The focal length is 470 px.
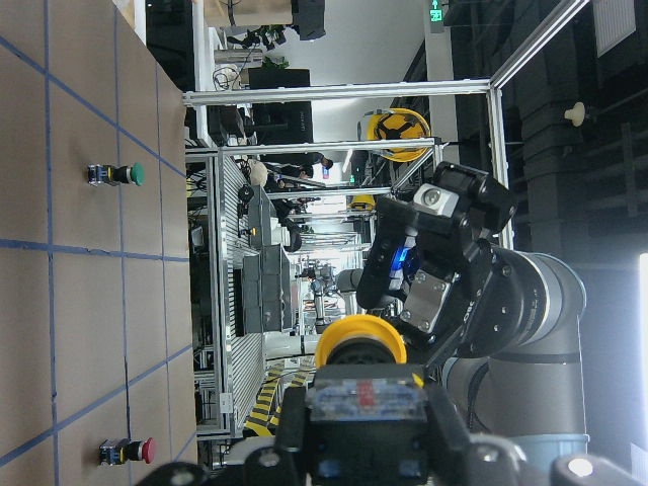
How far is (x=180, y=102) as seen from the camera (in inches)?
52.21

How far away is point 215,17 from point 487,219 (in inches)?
77.56

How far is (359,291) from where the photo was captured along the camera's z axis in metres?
0.314

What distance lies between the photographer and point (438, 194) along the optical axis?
0.232 metres

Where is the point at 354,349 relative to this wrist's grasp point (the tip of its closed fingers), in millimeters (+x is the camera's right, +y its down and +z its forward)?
(-2, -18, 16)

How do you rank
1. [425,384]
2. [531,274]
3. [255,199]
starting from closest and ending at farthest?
[425,384] < [531,274] < [255,199]

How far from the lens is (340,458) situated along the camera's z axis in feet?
0.414

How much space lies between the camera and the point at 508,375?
388 millimetres

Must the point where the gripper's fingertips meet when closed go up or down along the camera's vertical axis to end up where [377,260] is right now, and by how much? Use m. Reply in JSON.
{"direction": "up", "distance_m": 0.046}

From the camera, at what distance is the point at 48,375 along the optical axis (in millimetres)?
610

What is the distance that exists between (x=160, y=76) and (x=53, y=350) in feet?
2.511

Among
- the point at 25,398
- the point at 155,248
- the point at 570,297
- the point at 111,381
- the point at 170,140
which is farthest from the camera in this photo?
the point at 170,140

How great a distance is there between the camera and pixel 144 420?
940mm

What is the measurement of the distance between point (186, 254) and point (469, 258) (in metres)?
1.166

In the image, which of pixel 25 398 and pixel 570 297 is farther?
pixel 25 398

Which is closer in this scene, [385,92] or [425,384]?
[425,384]

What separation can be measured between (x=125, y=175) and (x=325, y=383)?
71.6cm

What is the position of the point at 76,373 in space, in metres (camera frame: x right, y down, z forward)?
(-0.369, 0.192, 0.684)

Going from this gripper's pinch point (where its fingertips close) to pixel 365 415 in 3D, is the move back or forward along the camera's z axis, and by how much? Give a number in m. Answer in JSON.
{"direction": "back", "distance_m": 0.032}

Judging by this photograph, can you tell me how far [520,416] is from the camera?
0.378 meters

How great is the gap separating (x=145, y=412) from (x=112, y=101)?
0.610 m

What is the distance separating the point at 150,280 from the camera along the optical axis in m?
1.010

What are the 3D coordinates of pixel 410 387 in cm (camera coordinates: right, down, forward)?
(2.4, 4.3, 13.8)

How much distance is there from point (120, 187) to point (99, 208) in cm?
10.2

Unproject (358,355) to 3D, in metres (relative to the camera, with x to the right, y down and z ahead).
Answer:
(0.011, 0.042, 0.175)

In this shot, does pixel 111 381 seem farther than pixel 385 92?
No

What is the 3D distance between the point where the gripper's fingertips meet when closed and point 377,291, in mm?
146
